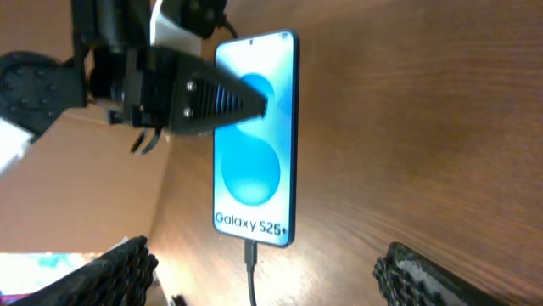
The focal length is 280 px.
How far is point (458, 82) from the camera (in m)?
0.242
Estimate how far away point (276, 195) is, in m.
0.203
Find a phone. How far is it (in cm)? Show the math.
Location: (255, 144)
Endpoints: (253, 240), (257, 35)
Size in pixels = √((257 - 253)² + (240 - 35)²) = 205 px
Physical size ≈ 15.6 cm
Depth = focal length · physical size / size in pixels = 280 · 15.6 / 205 = 21.3 cm
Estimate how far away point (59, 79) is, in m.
0.239
